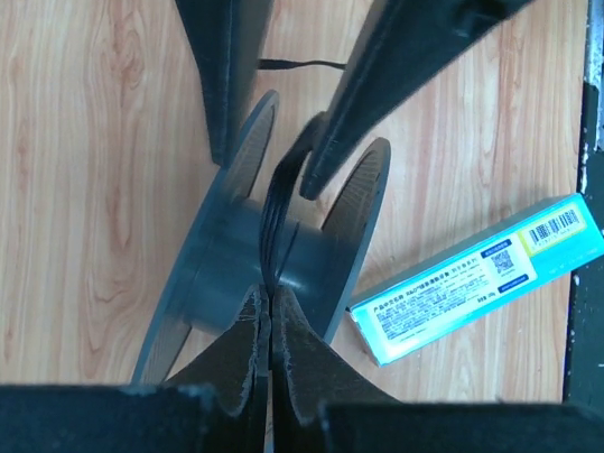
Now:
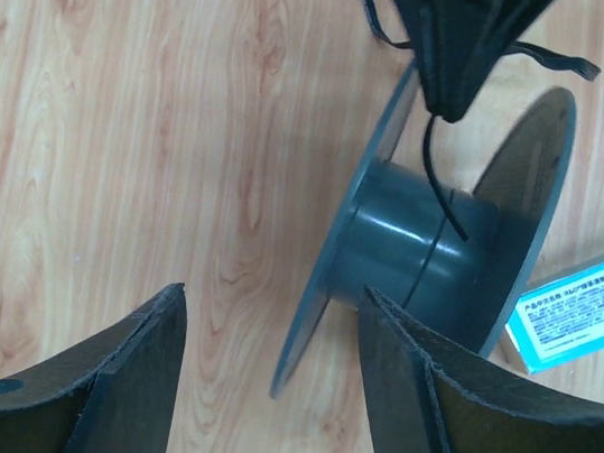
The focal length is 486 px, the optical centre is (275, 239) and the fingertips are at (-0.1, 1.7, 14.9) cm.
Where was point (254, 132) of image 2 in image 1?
[118, 149]
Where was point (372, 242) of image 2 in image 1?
[223, 277]
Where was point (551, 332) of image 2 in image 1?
[396, 329]
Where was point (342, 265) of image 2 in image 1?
[197, 298]
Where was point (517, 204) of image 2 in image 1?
[347, 237]
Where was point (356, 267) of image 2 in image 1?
[210, 300]
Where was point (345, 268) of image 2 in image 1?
[200, 301]
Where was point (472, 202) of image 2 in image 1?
[311, 238]
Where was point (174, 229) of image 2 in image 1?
[42, 251]
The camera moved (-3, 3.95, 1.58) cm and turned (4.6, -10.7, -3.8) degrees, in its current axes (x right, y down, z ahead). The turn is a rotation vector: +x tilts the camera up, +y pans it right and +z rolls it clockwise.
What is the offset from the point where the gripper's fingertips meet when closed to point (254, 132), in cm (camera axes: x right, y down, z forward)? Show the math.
In image 1: (118, 149)
Lens distortion: small
Corrected for the turn = (118, 149) rotated by (-4.6, 10.7, 3.8) degrees = (219, 185)
Parallax in y = 185 - 132 = 53 px
Pixels from centre = 185 - 239 = -54 px
Depth = (focal length * move down - pixels from centre * move ahead) / parallax = (486 * 3.95 - (-54) * 1.58) / 53 = (1919.7 - (-85.32)) / 53 = 2005.02 / 53 = 37.8 cm
Right of the camera = (x - centre x) * depth / focal length = (254 - 275) * 37.8 / 486 = -1.6 cm
Down from the camera = (y - centre y) * depth / focal length = (132 - 239) * 37.8 / 486 = -8.3 cm
Offset = (right, down, depth) - fingertips = (-1.6, -8.3, 37.8) - (-0.1, 1.7, 14.9) = (-1.5, -10.0, 22.9) cm
Between the fingers? no
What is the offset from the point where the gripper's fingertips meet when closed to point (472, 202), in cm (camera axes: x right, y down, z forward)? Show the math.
In image 1: (311, 238)
Lens distortion: small
Corrected for the turn = (311, 238) rotated by (-4.6, 10.7, 3.8) degrees = (404, 283)
Parallax in y = 283 - 202 = 81 px
Pixels from centre = 283 - 239 = 44 px
Depth = (focal length * move down - pixels from centre * move ahead) / parallax = (486 * 3.95 - 44 * 1.58) / 81 = (1919.7 - 69.52) / 81 = 1850.18 / 81 = 22.8 cm
Right of the camera = (x - centre x) * depth / focal length = (472 - 275) * 22.8 / 486 = 9.2 cm
Down from the camera = (y - centre y) * depth / focal length = (202 - 239) * 22.8 / 486 = -1.7 cm
Offset = (right, down, depth) - fingertips = (9.2, -1.7, 22.8) - (-0.1, 1.7, 14.9) = (9.3, -3.4, 7.9) cm
Between the fingers? no
